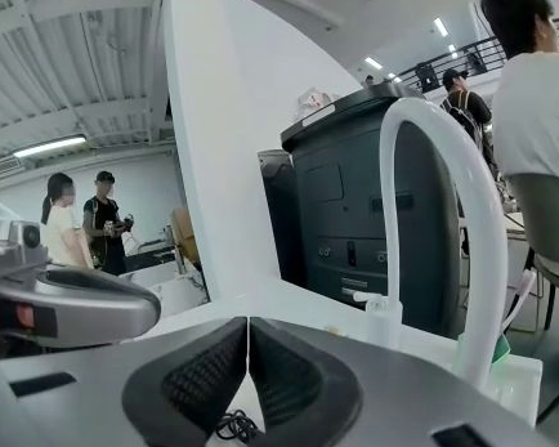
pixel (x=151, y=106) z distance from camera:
2040 mm
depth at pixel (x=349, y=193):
623 mm
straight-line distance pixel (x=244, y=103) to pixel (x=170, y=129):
3056 mm
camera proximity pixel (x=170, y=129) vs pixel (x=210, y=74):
pixel (x=210, y=74)
